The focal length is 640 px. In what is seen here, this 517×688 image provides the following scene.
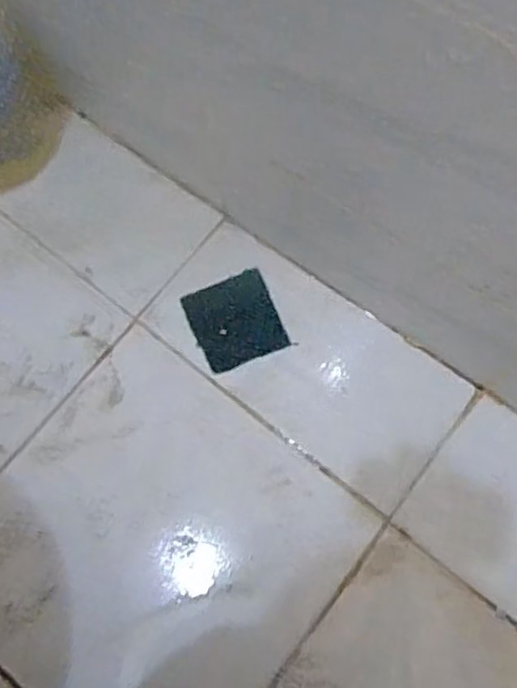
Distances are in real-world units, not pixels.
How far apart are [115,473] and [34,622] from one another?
0.450 feet

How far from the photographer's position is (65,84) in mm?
674

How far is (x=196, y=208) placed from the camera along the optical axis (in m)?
0.642

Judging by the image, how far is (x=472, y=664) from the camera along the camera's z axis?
542 millimetres

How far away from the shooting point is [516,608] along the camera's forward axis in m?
0.551

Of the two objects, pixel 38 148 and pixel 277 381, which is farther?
pixel 38 148

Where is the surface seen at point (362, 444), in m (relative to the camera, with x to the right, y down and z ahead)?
(0.093, 0.089, 0.581)

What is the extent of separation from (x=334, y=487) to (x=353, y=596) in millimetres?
89

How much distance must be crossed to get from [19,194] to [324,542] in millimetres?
461

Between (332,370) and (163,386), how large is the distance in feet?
0.518

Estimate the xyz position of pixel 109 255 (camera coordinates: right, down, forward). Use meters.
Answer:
(-0.152, -0.091, 0.645)

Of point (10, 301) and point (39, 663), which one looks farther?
point (10, 301)

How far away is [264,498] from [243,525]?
3.0 centimetres

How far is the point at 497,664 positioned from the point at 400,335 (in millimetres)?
283

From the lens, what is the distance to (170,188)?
0.650 metres

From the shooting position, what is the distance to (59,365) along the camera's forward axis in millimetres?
606

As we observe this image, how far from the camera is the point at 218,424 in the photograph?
1.936 feet

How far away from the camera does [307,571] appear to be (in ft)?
1.832

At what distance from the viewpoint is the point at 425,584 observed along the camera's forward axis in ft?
1.832

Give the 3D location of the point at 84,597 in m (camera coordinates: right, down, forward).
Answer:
(-0.149, 0.216, 0.553)
